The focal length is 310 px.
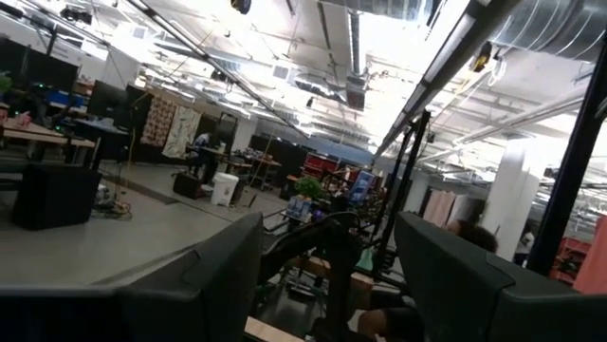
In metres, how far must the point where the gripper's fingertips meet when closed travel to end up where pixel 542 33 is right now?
2.795

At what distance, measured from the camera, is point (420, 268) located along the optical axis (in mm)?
87

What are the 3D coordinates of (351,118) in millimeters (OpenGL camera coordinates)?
(854, 1026, -5725)

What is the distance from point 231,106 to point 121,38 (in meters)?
2.093

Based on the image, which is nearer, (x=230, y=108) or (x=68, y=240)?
(x=68, y=240)

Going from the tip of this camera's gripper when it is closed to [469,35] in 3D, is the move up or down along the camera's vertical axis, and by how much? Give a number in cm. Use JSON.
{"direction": "up", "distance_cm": 82.2}

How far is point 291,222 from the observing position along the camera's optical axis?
2.369 m

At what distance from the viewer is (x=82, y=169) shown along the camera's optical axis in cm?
313.7

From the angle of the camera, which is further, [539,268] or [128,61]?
[128,61]

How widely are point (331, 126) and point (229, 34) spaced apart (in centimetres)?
237.6

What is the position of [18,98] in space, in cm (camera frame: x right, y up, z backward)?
(-272.4, 71.1, -288.1)

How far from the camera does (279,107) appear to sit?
19.454 ft

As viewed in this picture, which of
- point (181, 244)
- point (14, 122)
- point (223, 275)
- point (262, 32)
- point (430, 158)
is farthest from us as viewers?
point (430, 158)

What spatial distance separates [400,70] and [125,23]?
453.3 centimetres

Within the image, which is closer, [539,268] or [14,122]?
[539,268]

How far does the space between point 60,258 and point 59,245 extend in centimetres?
25.3

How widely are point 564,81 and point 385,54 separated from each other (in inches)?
77.88

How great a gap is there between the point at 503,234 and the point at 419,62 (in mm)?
2860

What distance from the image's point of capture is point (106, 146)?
12.672ft

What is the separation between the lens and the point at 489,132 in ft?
15.924

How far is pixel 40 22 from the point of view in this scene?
13.430ft

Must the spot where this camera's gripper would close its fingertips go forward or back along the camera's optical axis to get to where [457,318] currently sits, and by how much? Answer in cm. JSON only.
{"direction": "back", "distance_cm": 3.9}

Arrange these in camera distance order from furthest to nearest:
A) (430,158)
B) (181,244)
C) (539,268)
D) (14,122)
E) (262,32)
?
(430,158)
(262,32)
(181,244)
(14,122)
(539,268)

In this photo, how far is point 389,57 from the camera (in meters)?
4.038

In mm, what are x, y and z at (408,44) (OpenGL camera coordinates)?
(1181, 1483, -3508)

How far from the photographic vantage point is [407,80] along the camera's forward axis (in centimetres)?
455.5

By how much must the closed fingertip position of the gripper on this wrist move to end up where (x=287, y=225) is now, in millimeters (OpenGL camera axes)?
(-147, -384, -2270)
